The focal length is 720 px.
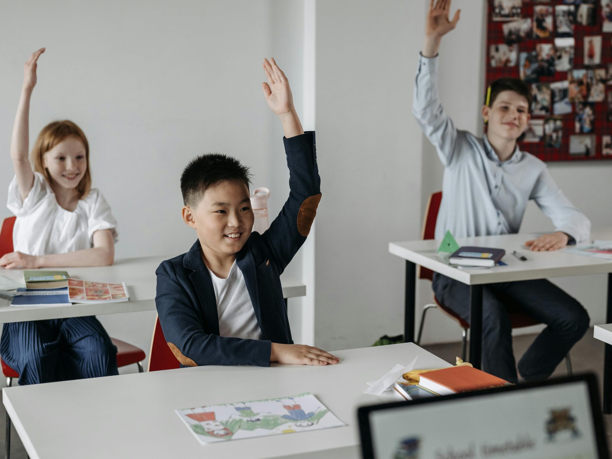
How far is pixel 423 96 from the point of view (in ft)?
9.85

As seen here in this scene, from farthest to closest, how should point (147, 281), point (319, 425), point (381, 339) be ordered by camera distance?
point (381, 339) > point (147, 281) > point (319, 425)

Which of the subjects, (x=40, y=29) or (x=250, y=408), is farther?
(x=40, y=29)

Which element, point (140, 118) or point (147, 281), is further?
point (140, 118)

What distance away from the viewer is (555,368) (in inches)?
124

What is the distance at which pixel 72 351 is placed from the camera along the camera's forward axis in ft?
7.98

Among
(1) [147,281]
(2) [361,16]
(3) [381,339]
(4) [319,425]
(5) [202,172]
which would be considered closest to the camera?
(4) [319,425]

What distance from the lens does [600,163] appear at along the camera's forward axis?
4.36 metres

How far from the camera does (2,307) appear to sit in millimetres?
2077

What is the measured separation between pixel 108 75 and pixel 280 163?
0.99 m

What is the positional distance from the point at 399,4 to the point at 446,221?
1215 mm

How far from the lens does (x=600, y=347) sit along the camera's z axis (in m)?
4.11

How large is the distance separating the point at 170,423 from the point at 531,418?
77 centimetres

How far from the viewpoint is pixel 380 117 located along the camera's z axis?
3.72 m

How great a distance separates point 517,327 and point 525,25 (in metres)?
1.98

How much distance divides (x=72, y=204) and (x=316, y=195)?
1336mm

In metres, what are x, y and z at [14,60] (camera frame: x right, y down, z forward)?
(-1.38, -0.80, 3.36)

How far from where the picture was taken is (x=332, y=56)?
358cm

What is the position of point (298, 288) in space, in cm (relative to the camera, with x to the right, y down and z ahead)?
(-2, 20, 239)

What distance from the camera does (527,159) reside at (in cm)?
324

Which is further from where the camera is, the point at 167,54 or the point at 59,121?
the point at 167,54

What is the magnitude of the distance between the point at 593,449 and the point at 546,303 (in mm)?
2293

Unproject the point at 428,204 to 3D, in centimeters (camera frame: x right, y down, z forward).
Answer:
(61, -13, 360)
